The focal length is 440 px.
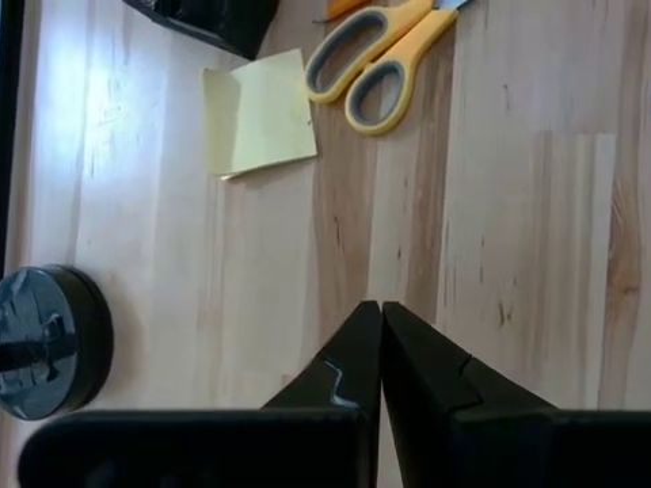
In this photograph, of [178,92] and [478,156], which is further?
[178,92]

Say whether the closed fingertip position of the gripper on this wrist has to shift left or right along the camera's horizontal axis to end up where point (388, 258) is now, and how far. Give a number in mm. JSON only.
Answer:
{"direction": "right", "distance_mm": 23}

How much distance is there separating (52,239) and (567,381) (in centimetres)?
41.7

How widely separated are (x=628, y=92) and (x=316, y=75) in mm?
181

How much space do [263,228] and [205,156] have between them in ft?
0.247

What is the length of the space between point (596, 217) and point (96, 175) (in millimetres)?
372

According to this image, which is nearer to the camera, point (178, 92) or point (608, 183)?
point (608, 183)

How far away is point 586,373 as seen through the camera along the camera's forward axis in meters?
0.222

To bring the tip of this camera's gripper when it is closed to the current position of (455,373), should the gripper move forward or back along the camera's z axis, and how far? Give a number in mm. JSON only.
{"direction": "back", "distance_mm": 41}

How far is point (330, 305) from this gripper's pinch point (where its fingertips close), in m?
0.177

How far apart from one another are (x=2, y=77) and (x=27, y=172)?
92mm

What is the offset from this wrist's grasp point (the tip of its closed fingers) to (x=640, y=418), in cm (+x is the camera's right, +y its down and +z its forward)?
(1.0, -0.6, -7.4)

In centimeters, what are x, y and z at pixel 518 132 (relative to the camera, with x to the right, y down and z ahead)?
(10.9, -6.3, 24.1)

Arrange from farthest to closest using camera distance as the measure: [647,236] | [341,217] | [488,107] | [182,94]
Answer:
1. [182,94]
2. [341,217]
3. [488,107]
4. [647,236]

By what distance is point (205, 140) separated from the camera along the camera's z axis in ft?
1.091

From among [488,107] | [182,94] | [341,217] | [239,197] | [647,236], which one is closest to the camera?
[647,236]

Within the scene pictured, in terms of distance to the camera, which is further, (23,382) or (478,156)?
(23,382)

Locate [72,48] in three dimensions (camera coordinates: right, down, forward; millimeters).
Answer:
(-223, -173, 398)

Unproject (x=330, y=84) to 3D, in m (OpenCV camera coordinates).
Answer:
(0.003, -0.103, 0.284)

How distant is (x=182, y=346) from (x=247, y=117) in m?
0.175

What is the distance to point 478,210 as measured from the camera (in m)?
0.249

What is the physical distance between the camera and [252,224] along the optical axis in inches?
12.27

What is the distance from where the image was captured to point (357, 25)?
28.1cm

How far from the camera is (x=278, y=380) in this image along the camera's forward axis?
0.298m

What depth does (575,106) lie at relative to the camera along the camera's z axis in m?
0.229

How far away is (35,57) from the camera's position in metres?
0.418

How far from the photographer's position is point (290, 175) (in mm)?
301
